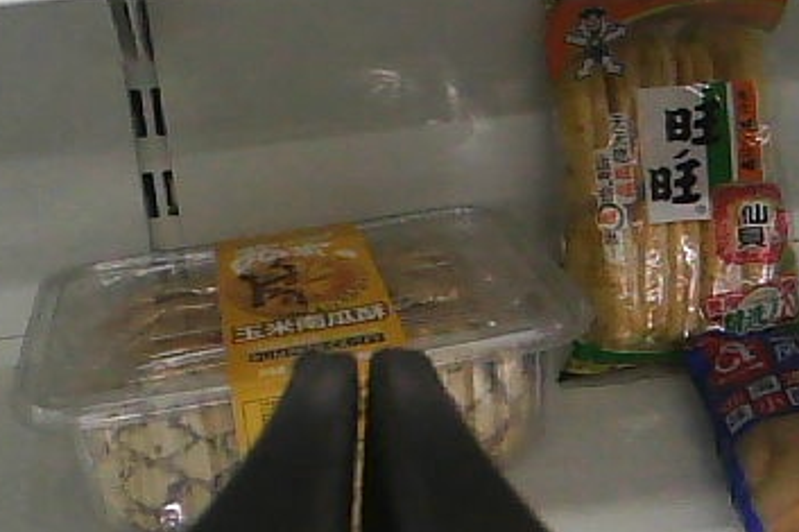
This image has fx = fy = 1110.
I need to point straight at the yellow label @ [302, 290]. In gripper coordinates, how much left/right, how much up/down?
27 millimetres to the left, 165 millimetres down
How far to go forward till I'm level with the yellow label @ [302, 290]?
~340 millimetres
